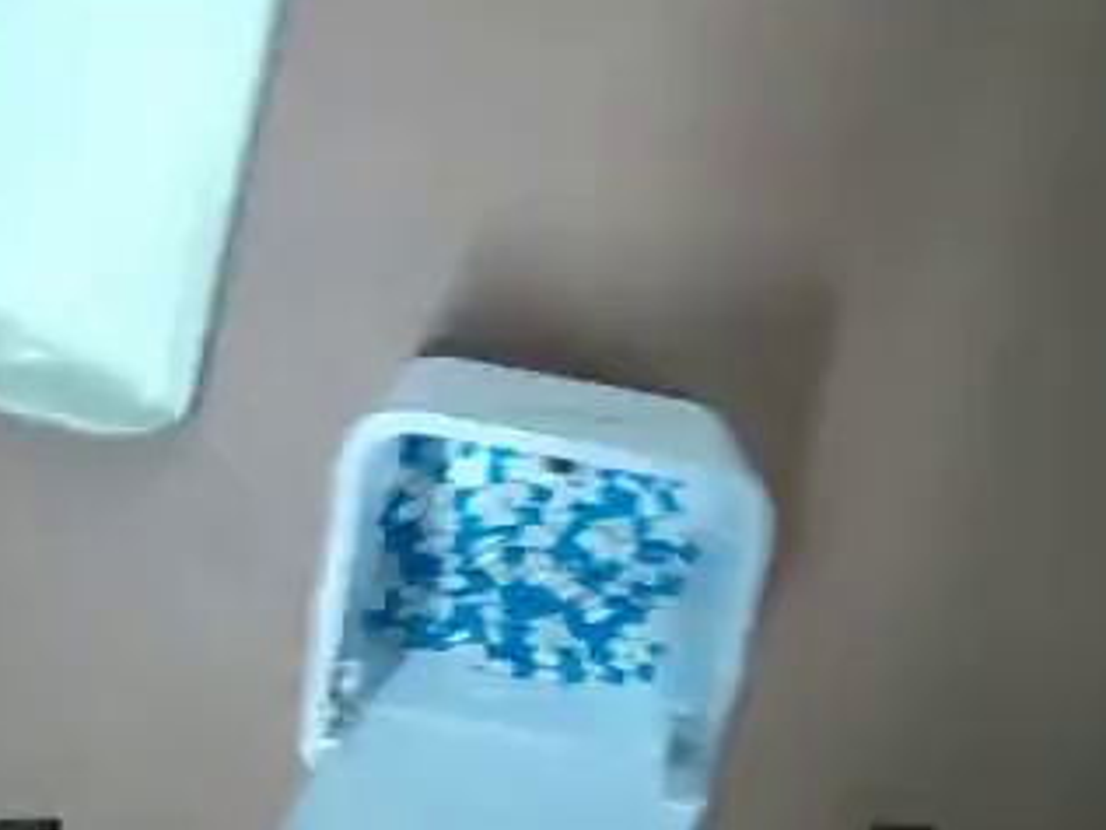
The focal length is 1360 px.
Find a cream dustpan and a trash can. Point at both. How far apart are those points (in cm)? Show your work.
Cream dustpan: at (50, 124), depth ~ 55.8 cm
Trash can: at (523, 670), depth ~ 60.1 cm
Offset across the image ~ 30.3 cm
Depth offset = 60.1 - 55.8 = 4.3 cm
Total distance = sqrt(offset across the image**2 + depth offset**2) = sqrt(30.3**2 + 4.3**2) = 30.6 cm
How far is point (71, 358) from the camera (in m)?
0.581
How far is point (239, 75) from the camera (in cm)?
54.8
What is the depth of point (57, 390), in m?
0.583
